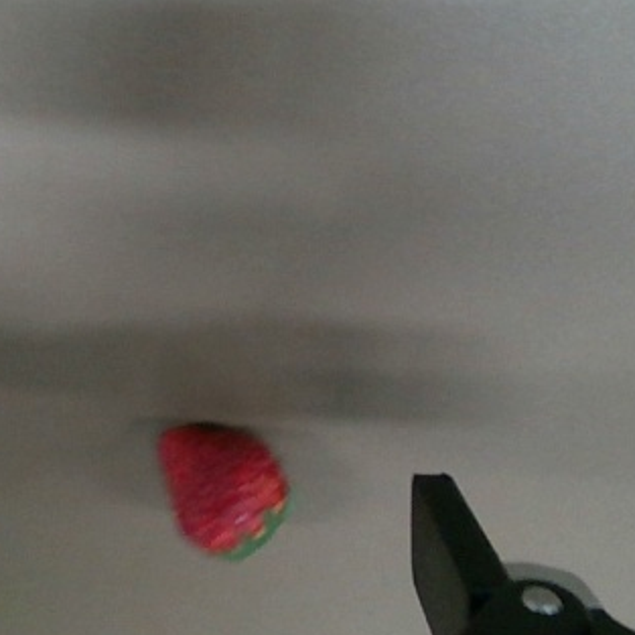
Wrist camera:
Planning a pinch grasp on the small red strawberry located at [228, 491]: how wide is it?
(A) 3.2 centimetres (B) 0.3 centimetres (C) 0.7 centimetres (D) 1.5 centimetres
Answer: A
